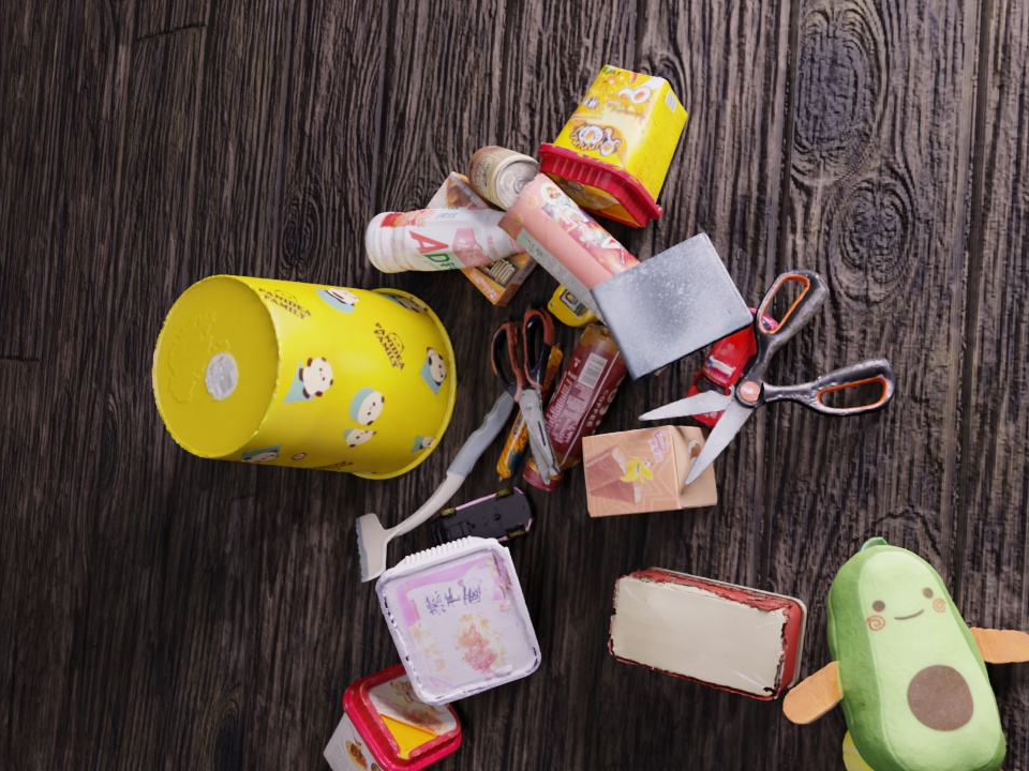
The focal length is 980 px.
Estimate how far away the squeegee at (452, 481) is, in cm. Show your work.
Edge pixels: (512, 396), (359, 563)
Real span across the line of sight ~ 24.6 cm
Span in pixels = sqrt((512 - 359)**2 + (563 - 396)**2) = 226 px
Depth = focal length * real span / span in pixels = 980 * 24.6 / 226 = 106.7 cm
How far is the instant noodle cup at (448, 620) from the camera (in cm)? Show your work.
Edge pixels: (434, 546), (482, 691)
Real span across the line of sight ~ 15.8 cm
Span in pixels = sqrt((482 - 434)**2 + (691 - 546)**2) = 153 px
Depth = focal length * real span / span in pixels = 980 * 15.8 / 153 = 101.2 cm
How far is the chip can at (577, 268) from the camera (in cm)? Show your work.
Edge pixels: (501, 219), (618, 335)
Real span across the line of sight ~ 16.0 cm
Span in pixels = sqrt((618 - 501)**2 + (335 - 219)**2) = 165 px
Depth = focal length * real span / span in pixels = 980 * 16.0 / 165 = 95.0 cm
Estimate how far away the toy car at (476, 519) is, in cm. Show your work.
Edge pixels: (433, 540), (531, 507)
Real span across the line of sight ~ 11.3 cm
Span in pixels = sqrt((531 - 433)**2 + (540 - 507)**2) = 103 px
Depth = focal length * real span / span in pixels = 980 * 11.3 / 103 = 107.5 cm
